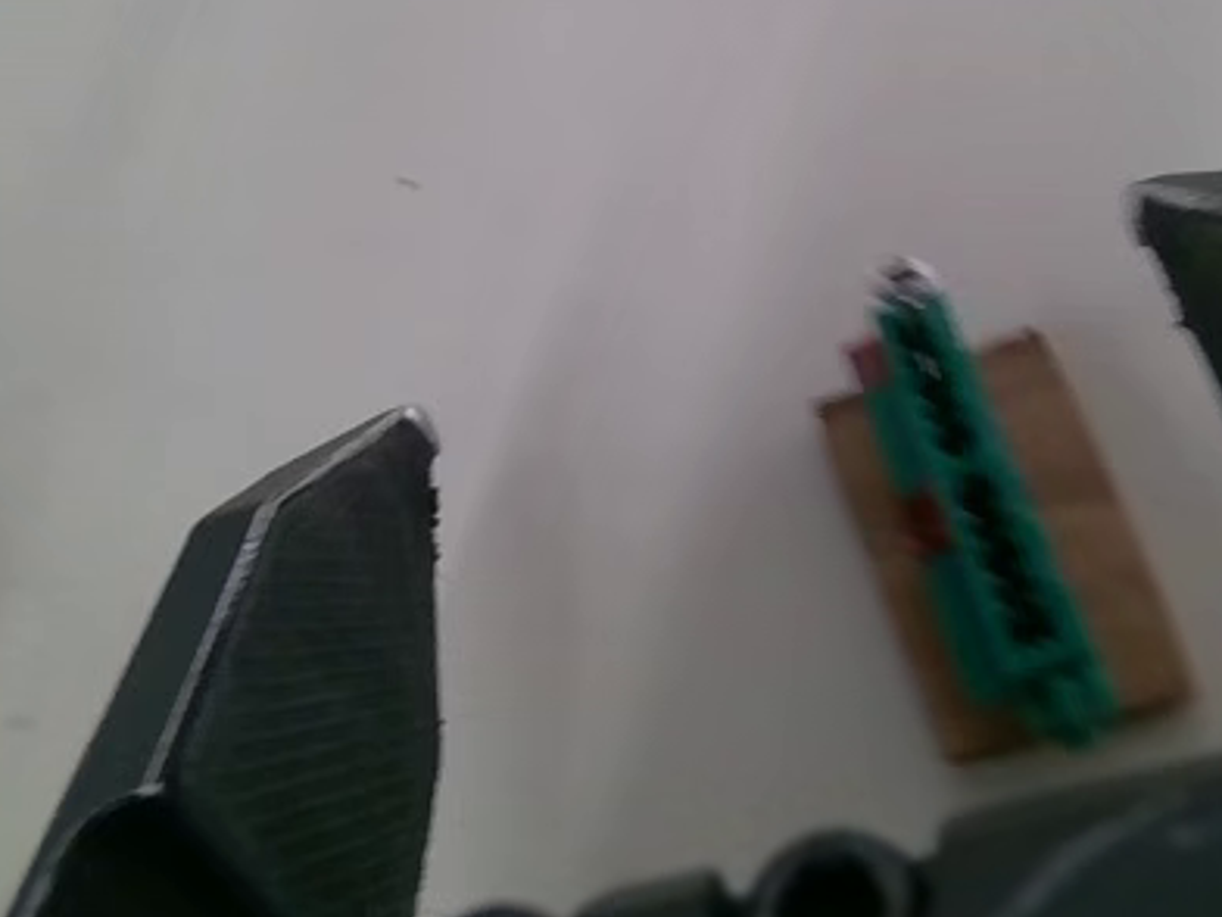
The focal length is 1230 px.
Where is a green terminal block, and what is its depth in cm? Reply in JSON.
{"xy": [1014, 628], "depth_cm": 10.5}
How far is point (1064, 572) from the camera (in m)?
0.11
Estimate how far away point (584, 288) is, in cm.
15.5
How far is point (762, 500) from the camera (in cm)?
13.2
